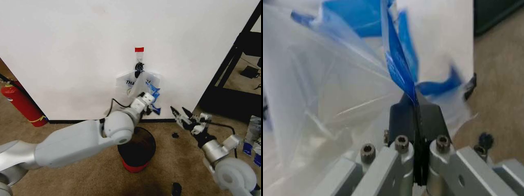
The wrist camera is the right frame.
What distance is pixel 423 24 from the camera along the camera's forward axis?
432 mm

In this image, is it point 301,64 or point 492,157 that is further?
point 492,157

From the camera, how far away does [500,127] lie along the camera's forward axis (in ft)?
2.02

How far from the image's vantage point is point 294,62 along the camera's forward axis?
0.827ft

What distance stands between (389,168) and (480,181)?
0.04 metres

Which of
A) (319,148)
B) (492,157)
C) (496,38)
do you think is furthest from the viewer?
(496,38)

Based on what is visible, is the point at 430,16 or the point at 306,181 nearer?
the point at 306,181

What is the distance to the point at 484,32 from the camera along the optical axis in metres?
0.87

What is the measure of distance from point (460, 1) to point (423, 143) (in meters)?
0.51

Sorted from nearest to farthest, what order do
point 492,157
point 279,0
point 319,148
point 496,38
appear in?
point 279,0
point 319,148
point 492,157
point 496,38

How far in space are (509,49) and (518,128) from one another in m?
0.33

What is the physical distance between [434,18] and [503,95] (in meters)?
0.43

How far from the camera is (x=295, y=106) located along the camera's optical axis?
0.26 m

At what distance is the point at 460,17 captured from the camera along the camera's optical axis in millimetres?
529

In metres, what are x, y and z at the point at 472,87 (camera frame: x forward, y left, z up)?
(0.733, -0.350, 0.035)

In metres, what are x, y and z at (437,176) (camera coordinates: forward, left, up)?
(0.090, -0.024, -0.032)

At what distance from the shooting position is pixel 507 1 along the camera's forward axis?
2.853 ft

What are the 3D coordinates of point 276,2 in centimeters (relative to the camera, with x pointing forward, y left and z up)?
(22.8, 15.8, 9.7)

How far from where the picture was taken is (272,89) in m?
0.24

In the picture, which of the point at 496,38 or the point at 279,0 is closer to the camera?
the point at 279,0

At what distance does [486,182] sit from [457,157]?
0.01 meters

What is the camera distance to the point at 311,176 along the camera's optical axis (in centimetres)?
30.7

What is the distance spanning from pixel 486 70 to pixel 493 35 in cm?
19.4
